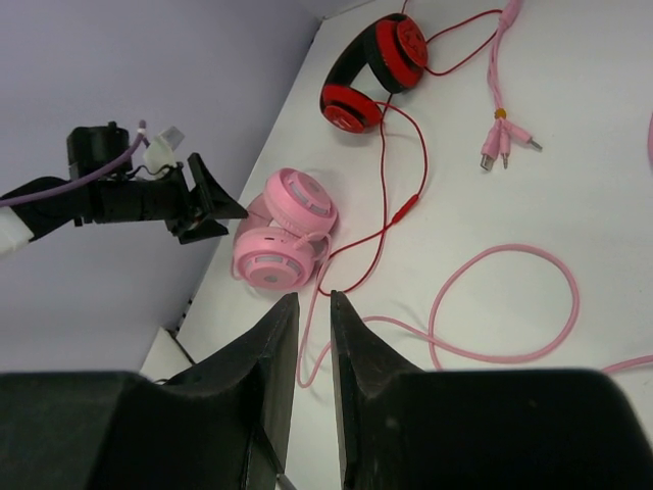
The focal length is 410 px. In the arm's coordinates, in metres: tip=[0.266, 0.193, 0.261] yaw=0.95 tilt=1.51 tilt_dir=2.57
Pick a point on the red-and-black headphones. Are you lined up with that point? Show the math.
Red-and-black headphones: at (391, 45)
Where the gripper would land if it went straight down: (549, 410)
Error right in the image: about -0.020 m
Error up in the image: about 0.398 m
Image right, in the arm's axes = (cos(yaw), sin(yaw)) = (cos(0.95), sin(0.95)) = (0.582, 0.813)
Image up, in the arm's axes = (-sin(yaw), cos(yaw)) = (-0.813, 0.582)
Move = error right * image right + error up * image up = -0.020 * (0.582, 0.813) + 0.398 * (-0.813, 0.582) = (-0.335, 0.215) m
Target = tip + move = (0.266, 0.193) + (-0.335, 0.215) = (-0.069, 0.408) m
Distance to move = sqrt((-0.335)^2 + 0.215^2) = 0.398 m
Lined up (within 0.02 m)? 0.398 >= 0.02, so no
